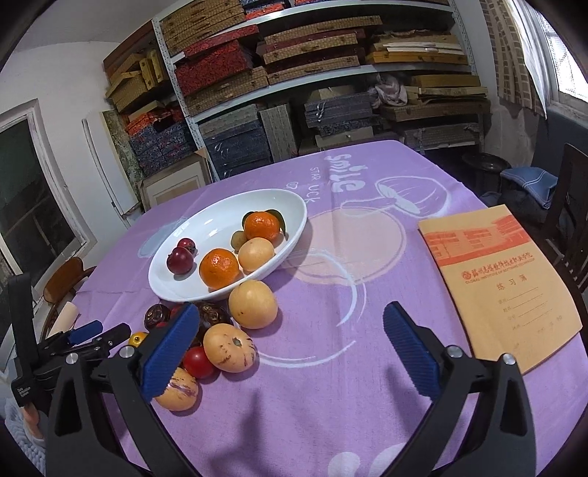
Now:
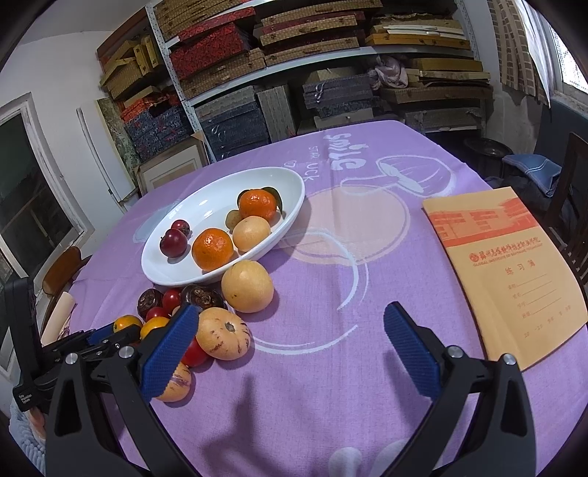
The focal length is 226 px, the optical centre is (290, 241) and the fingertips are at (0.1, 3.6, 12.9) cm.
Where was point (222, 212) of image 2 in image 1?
[226, 232]
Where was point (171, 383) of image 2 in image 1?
[179, 393]
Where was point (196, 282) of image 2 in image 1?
[203, 299]
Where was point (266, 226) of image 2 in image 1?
[271, 248]
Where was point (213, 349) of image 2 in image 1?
[221, 362]
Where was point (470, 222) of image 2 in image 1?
[463, 242]
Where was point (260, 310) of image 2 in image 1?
[265, 327]
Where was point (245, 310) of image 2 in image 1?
[250, 326]
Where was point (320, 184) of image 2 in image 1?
[321, 206]
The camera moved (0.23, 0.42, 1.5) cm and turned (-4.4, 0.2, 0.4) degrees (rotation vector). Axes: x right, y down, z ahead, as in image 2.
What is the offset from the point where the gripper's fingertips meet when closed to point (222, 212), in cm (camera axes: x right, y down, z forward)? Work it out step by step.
Match in image 1: (226, 232)
Lens distortion: small
Corrected for the turn = (226, 232) rotated by (4.4, -0.2, -0.4) degrees = (225, 215)
Shift in x = 225 - 222 = 3 px, too small to triangulate
Depth ≈ 35.7 cm
Right of the camera ≈ -11.1 cm
Down from the camera ≈ -4.7 cm
From the fingertips = (right, down, depth) - fingertips = (-11.1, -4.7, 35.7) - (0.1, 3.6, 12.9) = (-11.2, -8.3, 22.8) cm
Is that point where the fingertips would close? no
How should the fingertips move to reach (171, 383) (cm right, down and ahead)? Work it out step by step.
Match in image 1: (179, 393)
Lens distortion: too large to triangulate
Depth ≈ 13.3 cm
Right of the camera ≈ -9.3 cm
Down from the camera ≈ 11.2 cm
From the fingertips = (right, down, depth) - fingertips = (-9.3, 11.2, 13.3) - (0.1, 3.6, 12.9) = (-9.4, 7.6, 0.4) cm
Is that point where the fingertips would close? no
